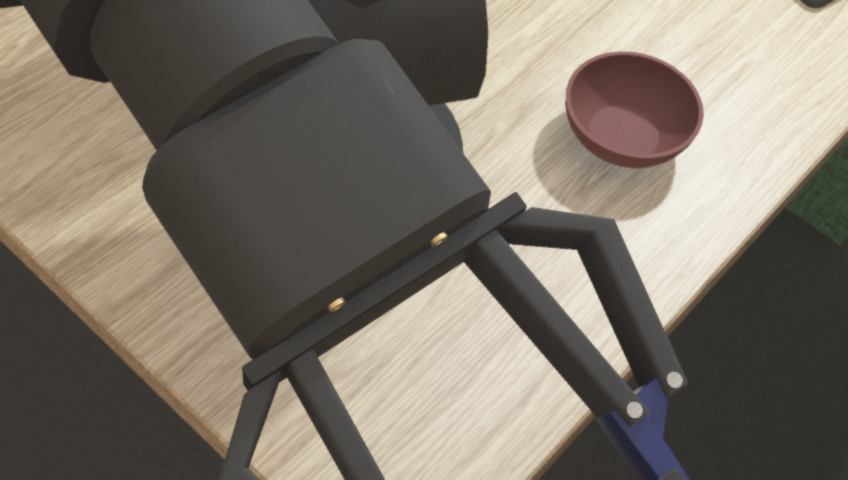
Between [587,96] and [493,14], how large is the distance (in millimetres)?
102

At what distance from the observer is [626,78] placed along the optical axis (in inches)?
27.67

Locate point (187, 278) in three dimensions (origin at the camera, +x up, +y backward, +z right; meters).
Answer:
(-0.022, -0.614, -0.137)

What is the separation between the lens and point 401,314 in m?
0.611

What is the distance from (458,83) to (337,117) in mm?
246

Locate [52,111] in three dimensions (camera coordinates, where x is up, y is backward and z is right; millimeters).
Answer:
(82, -673, -236)

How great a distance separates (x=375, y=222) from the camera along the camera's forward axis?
0.937ft

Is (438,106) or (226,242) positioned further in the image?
(438,106)

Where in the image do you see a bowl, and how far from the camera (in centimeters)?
(633,109), 70.5 centimeters

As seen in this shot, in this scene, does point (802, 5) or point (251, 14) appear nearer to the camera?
point (251, 14)

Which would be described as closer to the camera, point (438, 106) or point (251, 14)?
point (251, 14)

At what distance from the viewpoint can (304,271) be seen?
278 millimetres

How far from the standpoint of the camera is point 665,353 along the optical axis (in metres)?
0.301

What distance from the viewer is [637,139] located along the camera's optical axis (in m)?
0.691

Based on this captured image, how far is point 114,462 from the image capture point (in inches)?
54.11

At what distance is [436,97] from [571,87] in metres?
0.160

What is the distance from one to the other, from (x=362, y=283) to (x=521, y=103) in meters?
0.442

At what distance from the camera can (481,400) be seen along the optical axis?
1.919ft
